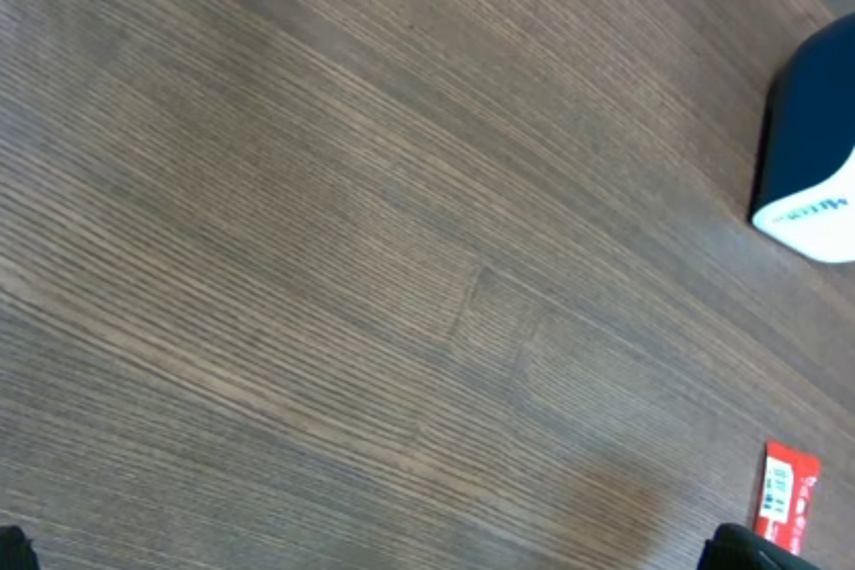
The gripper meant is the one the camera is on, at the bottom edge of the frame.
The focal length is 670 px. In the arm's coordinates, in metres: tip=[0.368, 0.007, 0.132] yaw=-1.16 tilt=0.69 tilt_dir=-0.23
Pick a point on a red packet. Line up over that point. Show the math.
Red packet: pixel (792, 468)
Where the gripper would land: (178, 456)
Error right in the picture ≈ 0.346 m
Error up in the picture ≈ -0.023 m
Picture right, in the arm's axes = (cos(yaw), sin(yaw)) = (cos(-1.16), sin(-1.16)) = (0.399, -0.917)
Picture up, in the arm's axes = (-sin(yaw), cos(yaw)) = (0.917, 0.399)
Move = error right × picture right + error up × picture up = 0.346 × (0.399, -0.917) + (-0.023) × (0.917, 0.399) = (0.117, -0.326) m
Goal = tip + move = (0.368, 0.007) + (0.117, -0.326) = (0.485, -0.319) m
Distance to move = √(0.117² + (-0.326)²) = 0.346 m
Lined up before the move (within 0.02 m)? 0.346 ≥ 0.02, so no
